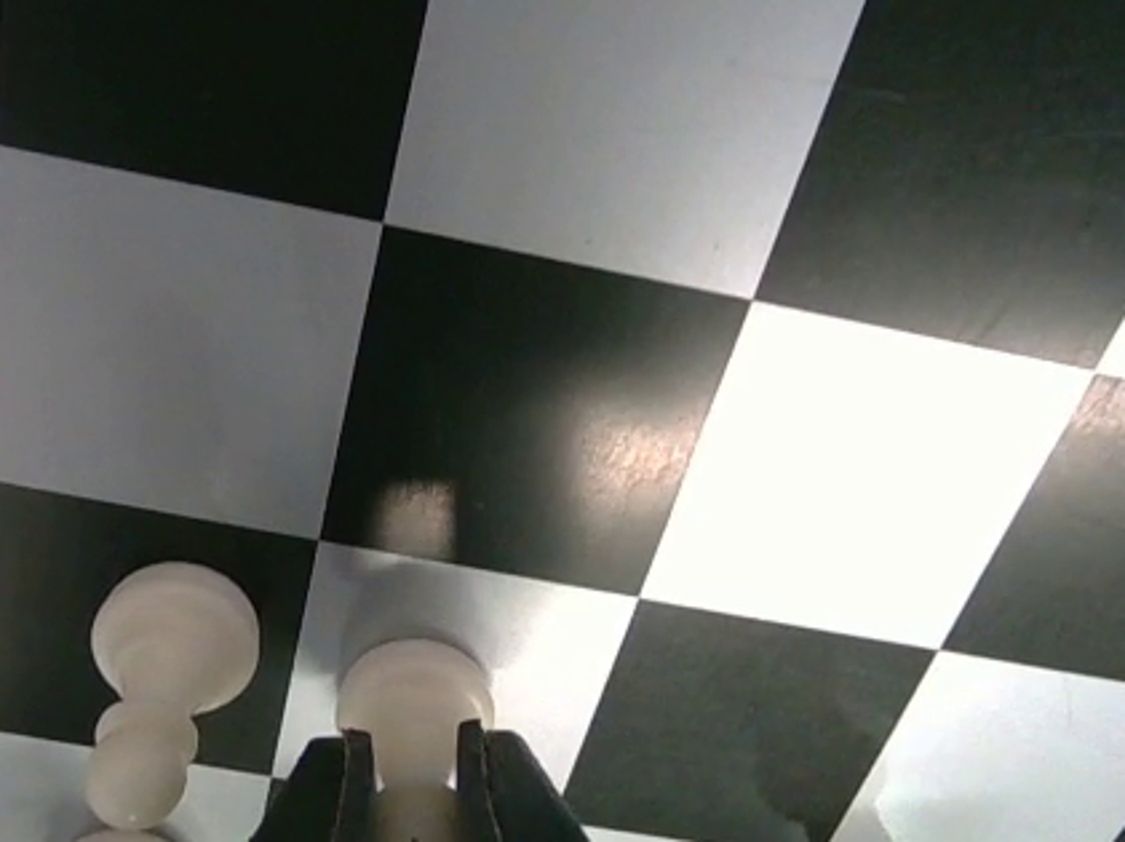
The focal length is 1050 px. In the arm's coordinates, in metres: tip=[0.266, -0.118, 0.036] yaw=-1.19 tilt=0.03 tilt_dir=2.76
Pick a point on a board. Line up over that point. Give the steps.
Board: at (642, 236)
Going straight down, the gripper lands at: (418, 794)
Gap right in the picture ≈ 0.018 m
Gap up in the picture ≈ 0.048 m
Picture right, in the arm's axes = (cos(yaw), sin(yaw)) = (cos(-1.19), sin(-1.19)) = (0.372, -0.928)
Picture up, in the arm's axes = (-sin(yaw), cos(yaw)) = (0.928, 0.372)
Move = gap right × picture right + gap up × picture up = 0.018 × (0.372, -0.928) + 0.048 × (0.928, 0.372) = (0.051, 0.001) m
New position = tip + move = (0.266, -0.118) + (0.051, 0.001) = (0.317, -0.117) m
Distance to move = √(0.051² + 0.001²) = 0.051 m
Already lined up (within 0.02 m)? 0.051 ≥ 0.02, so no
